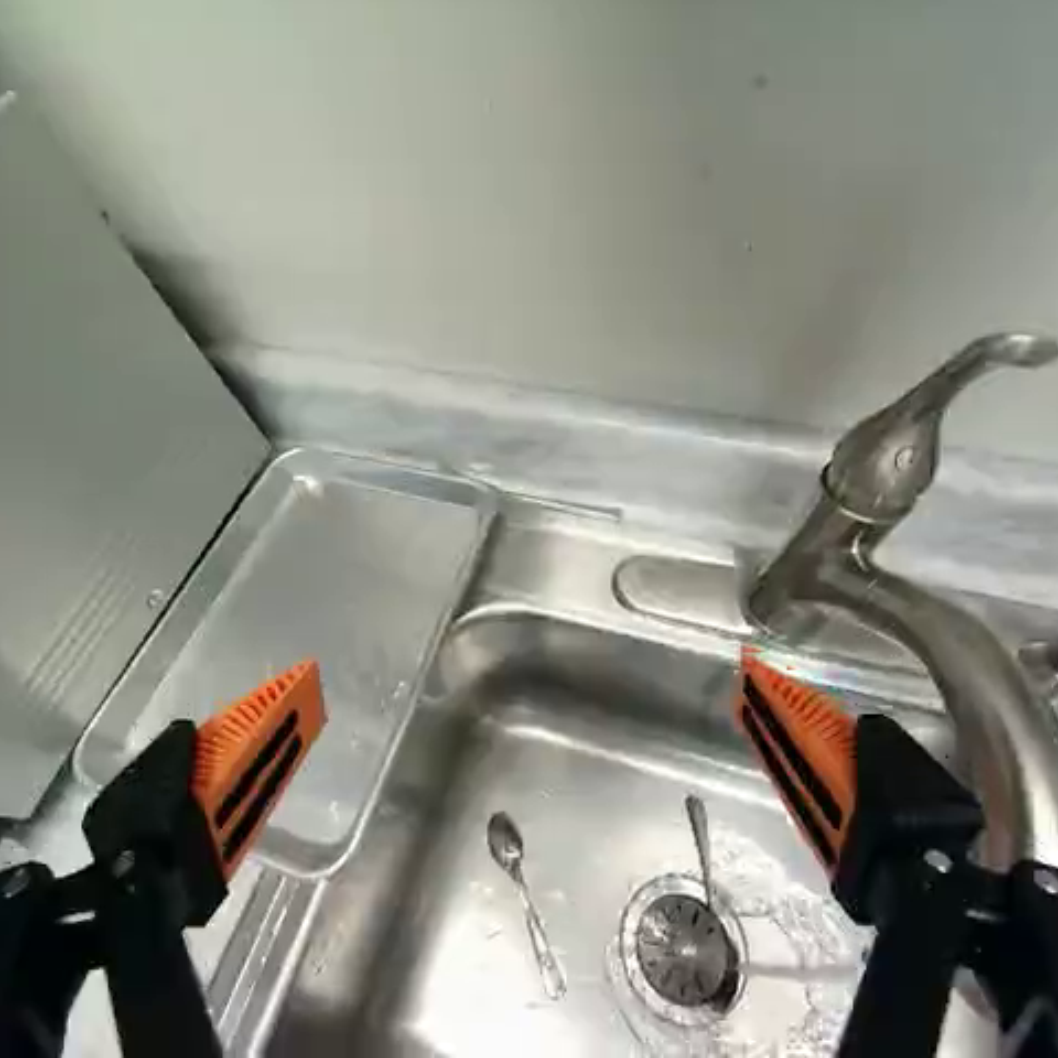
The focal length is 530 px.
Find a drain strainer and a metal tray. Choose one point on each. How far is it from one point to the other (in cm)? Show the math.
Drain strainer: pixel (684, 953), depth ≈ 48.4 cm
Metal tray: pixel (340, 563), depth ≈ 47.9 cm
Gap in the image plane ≈ 48.2 cm
Depth gap = 48.4 − 47.9 = 0.5 cm
Total distance = √(gap in the image plane² + depth gap²) = √(48.2² + 0.5²) = 48.2 cm
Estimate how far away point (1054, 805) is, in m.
0.17
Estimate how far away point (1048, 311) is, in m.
0.28
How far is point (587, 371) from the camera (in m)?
0.41
